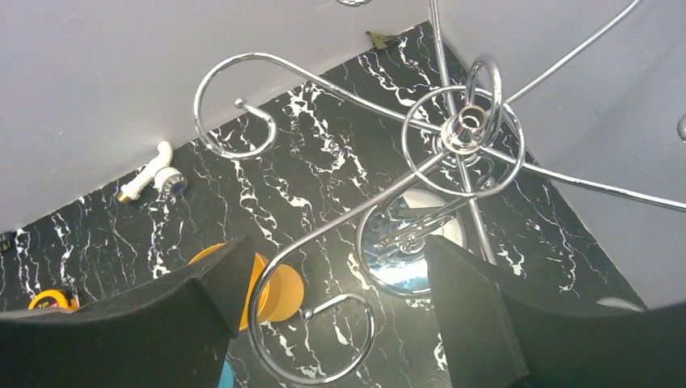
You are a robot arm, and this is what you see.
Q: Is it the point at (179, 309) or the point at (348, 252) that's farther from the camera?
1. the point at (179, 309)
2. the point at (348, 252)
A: 2
